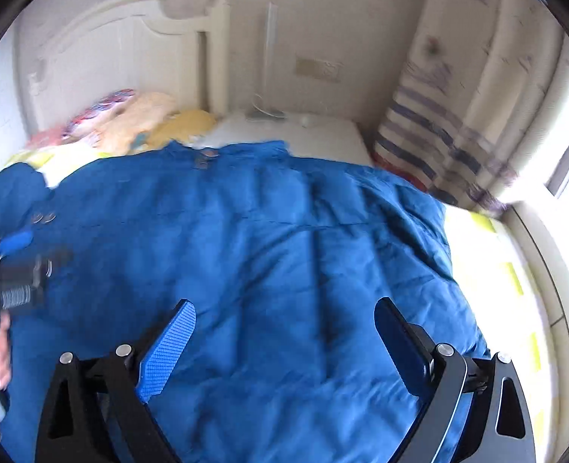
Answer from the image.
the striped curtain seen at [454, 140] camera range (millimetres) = 426
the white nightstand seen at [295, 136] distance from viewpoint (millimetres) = 707
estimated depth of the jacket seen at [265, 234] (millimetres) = 187
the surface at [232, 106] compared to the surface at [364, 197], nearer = surface at [364, 197]
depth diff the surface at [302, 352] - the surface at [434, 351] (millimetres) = 55
